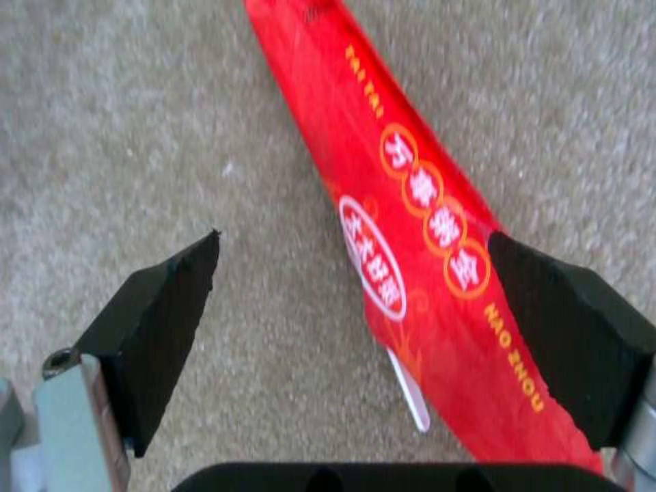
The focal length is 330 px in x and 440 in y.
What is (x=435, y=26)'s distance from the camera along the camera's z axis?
166mm

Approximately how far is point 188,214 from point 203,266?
0.068 metres

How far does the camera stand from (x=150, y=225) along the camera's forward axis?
173 millimetres

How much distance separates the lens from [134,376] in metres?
0.073

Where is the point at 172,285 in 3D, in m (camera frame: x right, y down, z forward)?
(-0.043, 0.008, 0.092)

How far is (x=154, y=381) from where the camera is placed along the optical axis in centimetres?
8.2

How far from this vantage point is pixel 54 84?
0.592ft

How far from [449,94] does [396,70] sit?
0.028 metres

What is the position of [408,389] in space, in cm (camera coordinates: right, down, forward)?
(3.6, 4.9, 15.0)

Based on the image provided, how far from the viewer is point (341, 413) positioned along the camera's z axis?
0.527ft

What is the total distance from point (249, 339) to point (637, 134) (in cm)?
19.9

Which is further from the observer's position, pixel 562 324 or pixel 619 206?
pixel 619 206

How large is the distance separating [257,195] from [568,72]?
15.8 centimetres

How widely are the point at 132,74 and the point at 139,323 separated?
5.73 inches

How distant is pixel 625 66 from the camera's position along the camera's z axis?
6.18 inches

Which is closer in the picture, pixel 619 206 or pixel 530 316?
pixel 530 316

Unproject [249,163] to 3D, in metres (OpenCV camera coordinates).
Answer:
(-0.041, -0.032, 0.171)

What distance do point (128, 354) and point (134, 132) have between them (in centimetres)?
13.6

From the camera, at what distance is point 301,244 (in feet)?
0.546

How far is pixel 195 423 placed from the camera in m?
0.165

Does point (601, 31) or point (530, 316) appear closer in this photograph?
point (530, 316)
